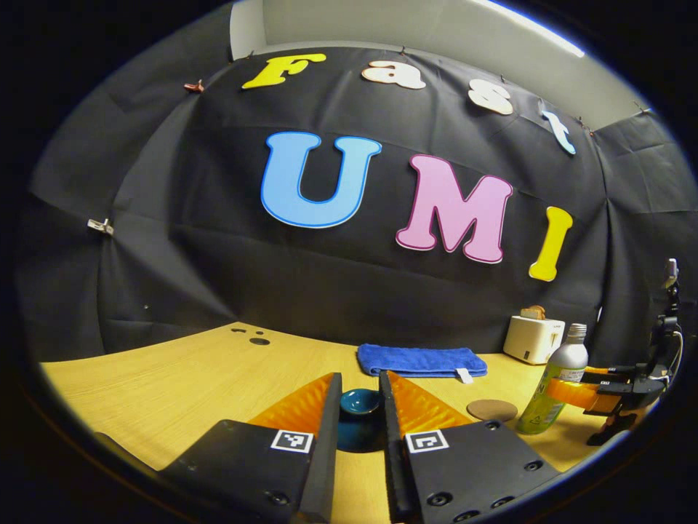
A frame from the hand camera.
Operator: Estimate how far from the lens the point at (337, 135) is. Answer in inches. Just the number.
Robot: 25.7
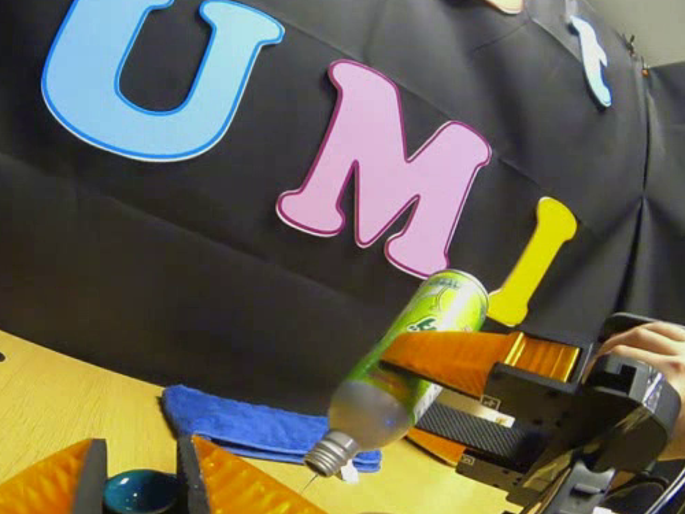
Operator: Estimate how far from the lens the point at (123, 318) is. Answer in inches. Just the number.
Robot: 24.4
